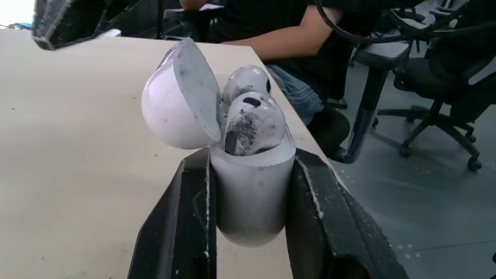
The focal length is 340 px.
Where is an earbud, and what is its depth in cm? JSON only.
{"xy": [255, 125], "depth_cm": 7.3}
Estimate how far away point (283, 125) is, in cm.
7.8
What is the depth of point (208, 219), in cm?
6.5
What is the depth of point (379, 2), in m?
0.268
